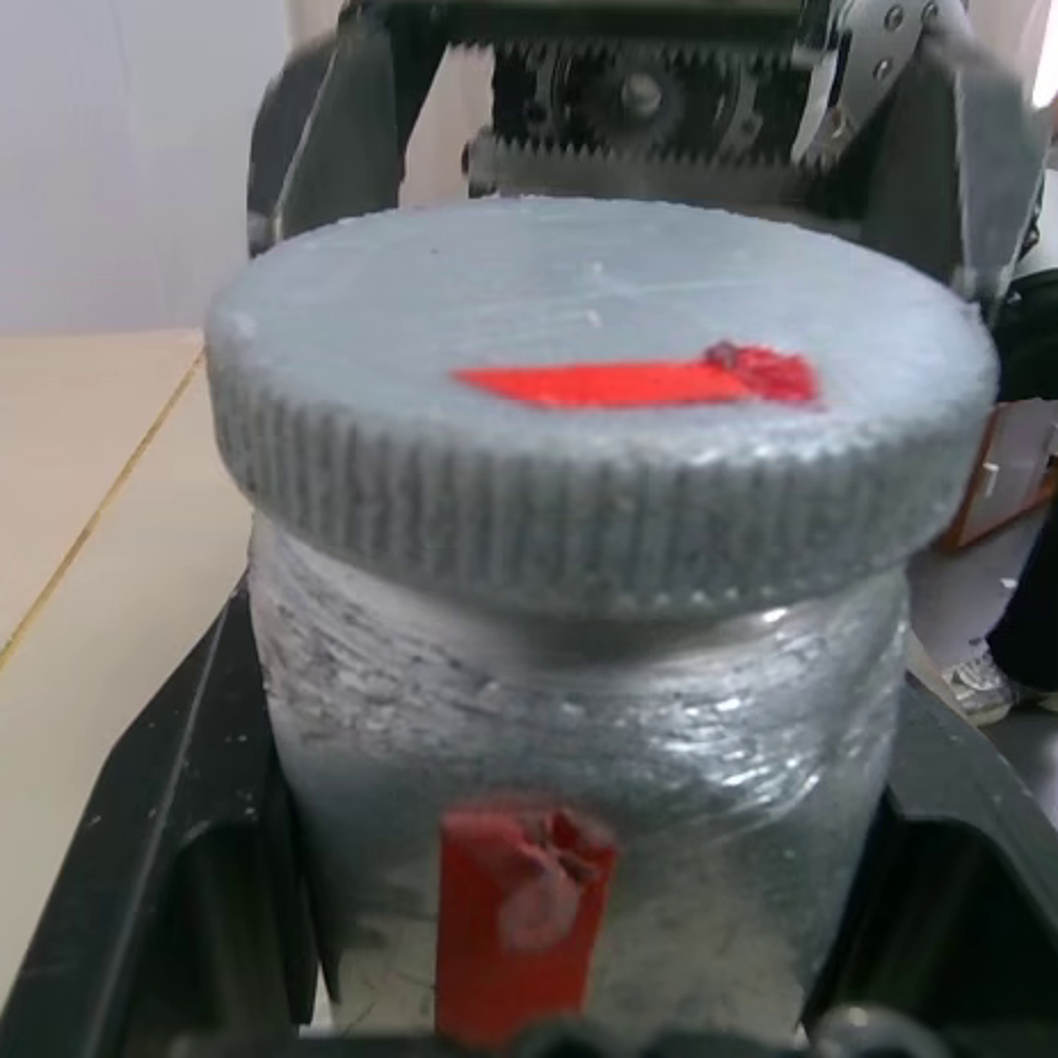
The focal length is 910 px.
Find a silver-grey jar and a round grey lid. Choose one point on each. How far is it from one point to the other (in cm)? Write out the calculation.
Silver-grey jar: at (700, 693), depth ≈ 5.2 cm
Round grey lid: at (433, 481), depth ≈ 5.0 cm
Gap across the image ≈ 2.0 cm
Depth gap = 5.2 − 5.0 = 0.2 cm
Straight-line distance = √(gap across the image² + depth gap²) = √(2.0² + 0.2²) = 2.0 cm
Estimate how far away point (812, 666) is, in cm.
5.3
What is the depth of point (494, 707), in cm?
5.3
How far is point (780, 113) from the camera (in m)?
0.12
